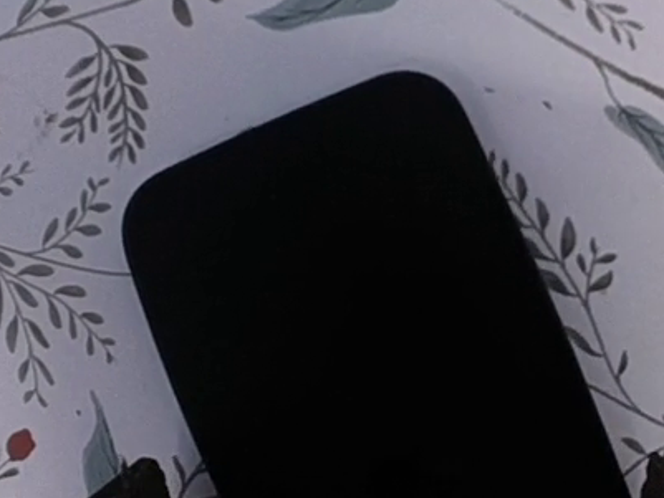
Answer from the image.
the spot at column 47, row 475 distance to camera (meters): 0.113
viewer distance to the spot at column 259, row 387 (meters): 0.103
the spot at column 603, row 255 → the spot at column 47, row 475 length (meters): 0.130
